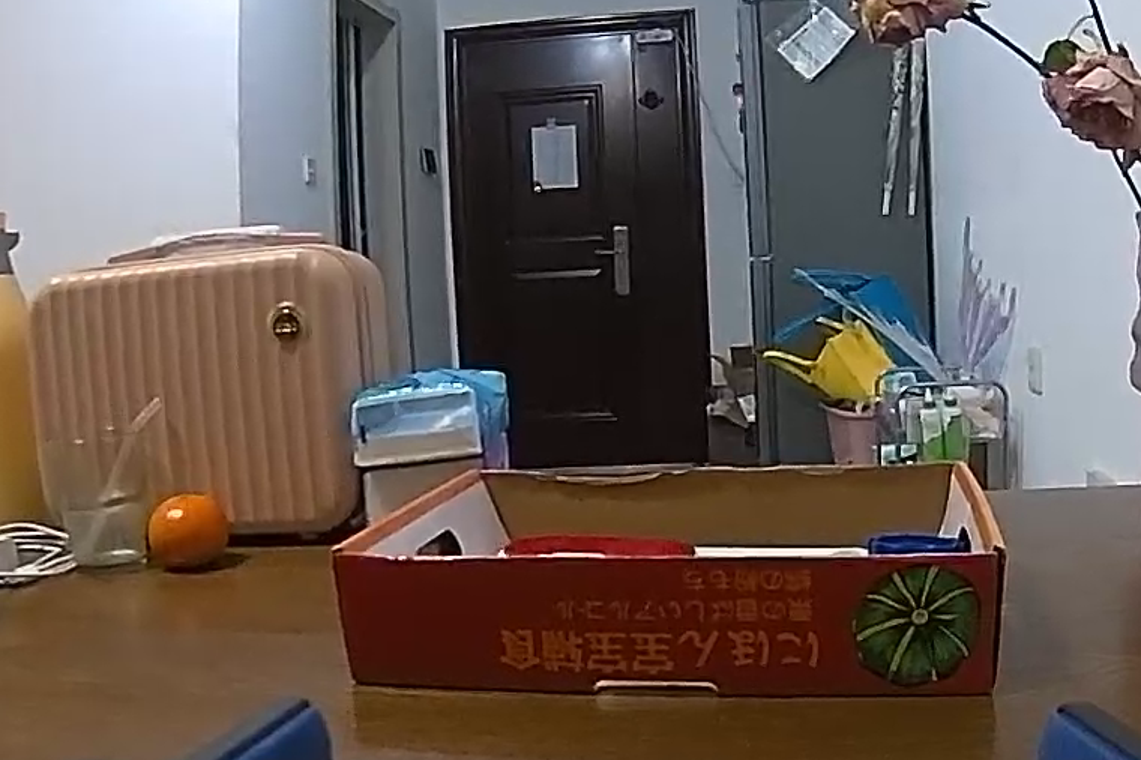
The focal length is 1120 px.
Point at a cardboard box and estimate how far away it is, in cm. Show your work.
Location: (755, 615)
Edges: (337, 580), (1002, 580)
Apparent span = 1002 − 337 = 665 px
Actual span ≈ 32.1 cm
Distance from the camera = focal length × actual span ÷ apparent span = 1120 × 32.1 ÷ 665 = 54.1 cm
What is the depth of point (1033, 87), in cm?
202.8
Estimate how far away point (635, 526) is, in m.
0.738
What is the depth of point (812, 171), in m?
3.308
